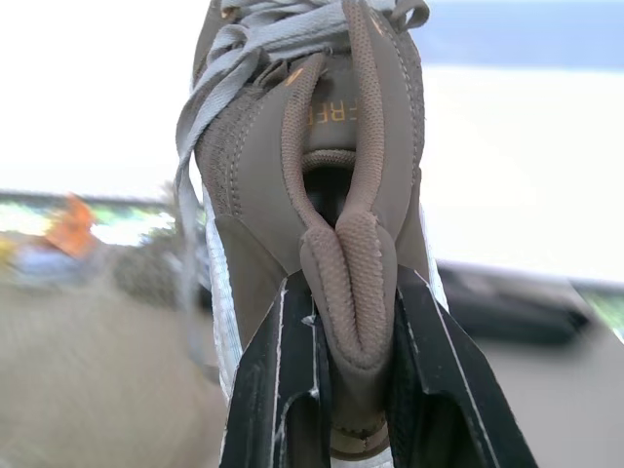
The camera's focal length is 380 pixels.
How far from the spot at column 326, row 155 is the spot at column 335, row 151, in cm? The segment joining the spot at column 335, row 151 and the spot at column 326, row 155 has a length of 0.3 centimetres.
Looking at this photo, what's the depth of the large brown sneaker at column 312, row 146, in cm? The depth of the large brown sneaker at column 312, row 146 is 10.3 centimetres.
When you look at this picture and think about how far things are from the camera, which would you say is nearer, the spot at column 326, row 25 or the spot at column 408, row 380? Comparing the spot at column 326, row 25 and the spot at column 408, row 380, the smaller distance from the camera belongs to the spot at column 408, row 380.
